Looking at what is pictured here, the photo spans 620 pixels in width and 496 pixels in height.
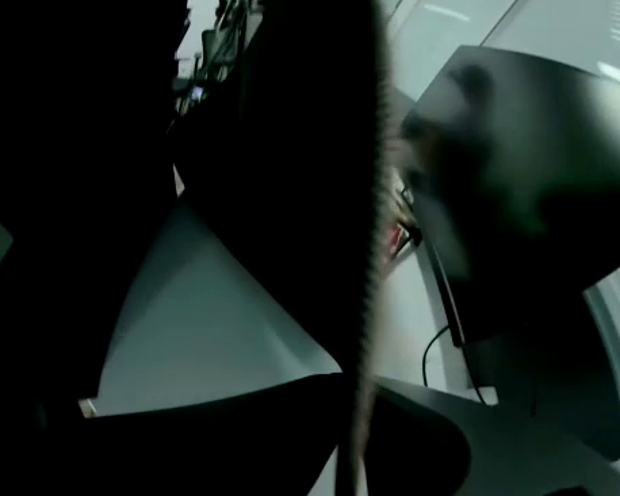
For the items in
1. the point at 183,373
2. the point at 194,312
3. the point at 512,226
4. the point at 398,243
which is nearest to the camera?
the point at 512,226

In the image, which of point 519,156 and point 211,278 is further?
point 211,278

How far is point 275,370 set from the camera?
247mm

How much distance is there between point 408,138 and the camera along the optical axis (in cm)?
48.9

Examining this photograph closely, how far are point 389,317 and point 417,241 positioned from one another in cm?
24.5

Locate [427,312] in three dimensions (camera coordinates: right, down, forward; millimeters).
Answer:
(239, 129, 361)

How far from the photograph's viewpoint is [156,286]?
0.926 ft

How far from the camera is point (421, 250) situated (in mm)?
483

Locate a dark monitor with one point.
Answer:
[559, 193]

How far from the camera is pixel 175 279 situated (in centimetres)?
29.7

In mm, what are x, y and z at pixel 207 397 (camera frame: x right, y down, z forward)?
(-135, 179, 207)

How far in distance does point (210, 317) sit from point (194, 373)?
7.8 centimetres

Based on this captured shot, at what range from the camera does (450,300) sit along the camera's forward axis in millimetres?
235

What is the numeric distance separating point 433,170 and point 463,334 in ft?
1.030

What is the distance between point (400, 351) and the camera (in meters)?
0.293

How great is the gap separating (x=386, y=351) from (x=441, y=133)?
1.470 feet

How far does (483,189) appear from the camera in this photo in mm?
229

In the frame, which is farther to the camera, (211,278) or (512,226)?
(211,278)
